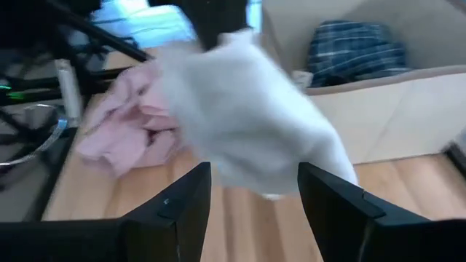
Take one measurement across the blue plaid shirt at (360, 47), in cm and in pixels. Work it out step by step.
Physical size ≈ 16.3 cm
Endpoints: (308, 56), (396, 42)
Size in the image = √((396 - 308)² + (56 - 42)²) = 89 px
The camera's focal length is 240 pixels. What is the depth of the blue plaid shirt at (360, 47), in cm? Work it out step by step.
Distance from the camera = focal length × physical size / size in the image = 240 × 16.3 / 89 = 44.0 cm
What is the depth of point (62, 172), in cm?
47.2
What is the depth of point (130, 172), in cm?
46.1
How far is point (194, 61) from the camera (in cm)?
9.7
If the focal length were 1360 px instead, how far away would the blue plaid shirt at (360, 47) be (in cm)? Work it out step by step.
Distance from the camera = focal length × physical size / size in the image = 1360 × 16.3 / 89 = 249.1 cm
